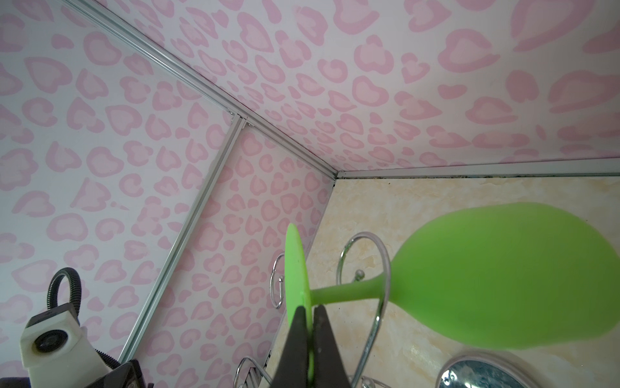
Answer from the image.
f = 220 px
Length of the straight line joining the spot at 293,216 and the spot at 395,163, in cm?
Somewhere around 40.3 centimeters.
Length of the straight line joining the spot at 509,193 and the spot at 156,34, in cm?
Somewhere around 81.7 centimeters.
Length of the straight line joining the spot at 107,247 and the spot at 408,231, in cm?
Somewhere around 76.3 centimeters.
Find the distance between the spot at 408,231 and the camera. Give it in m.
About 0.498 meters.
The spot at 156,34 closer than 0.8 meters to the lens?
Yep
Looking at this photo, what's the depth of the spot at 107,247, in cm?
56.8 centimeters.
